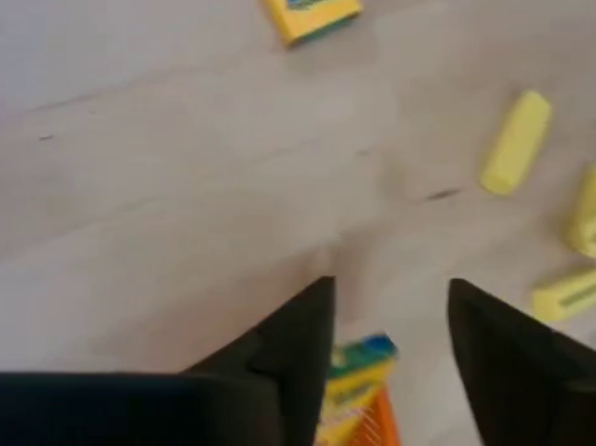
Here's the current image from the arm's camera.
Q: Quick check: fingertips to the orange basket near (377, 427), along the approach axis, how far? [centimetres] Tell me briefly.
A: About 4.1 cm along the axis.
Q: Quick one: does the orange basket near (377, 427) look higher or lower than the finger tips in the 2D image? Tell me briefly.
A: The orange basket near (377, 427) is lower in the 2D image.
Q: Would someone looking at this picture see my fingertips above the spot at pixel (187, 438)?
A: Yes.
